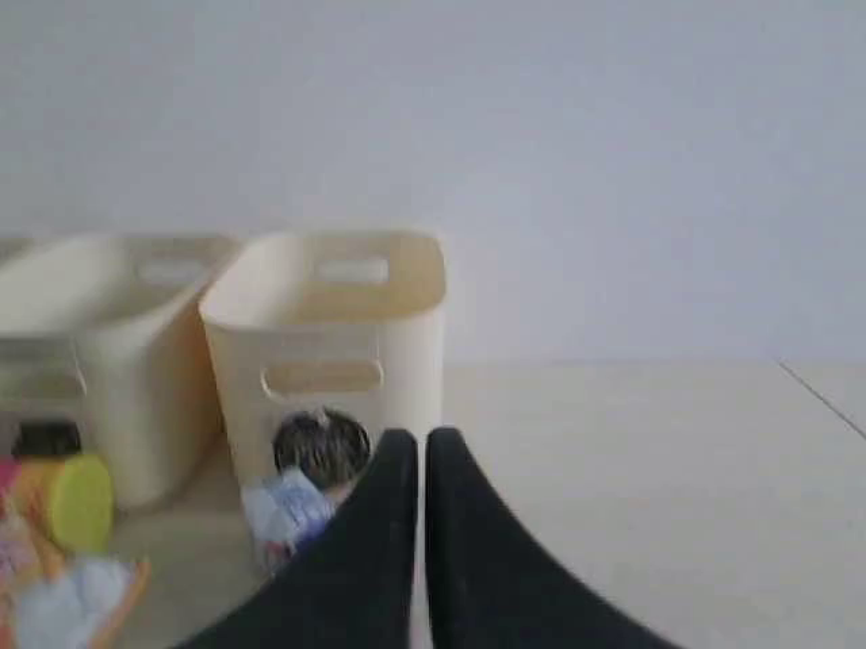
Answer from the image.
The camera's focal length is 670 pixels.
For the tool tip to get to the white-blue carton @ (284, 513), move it 86 mm to the left, 193 mm down and 235 mm forward.
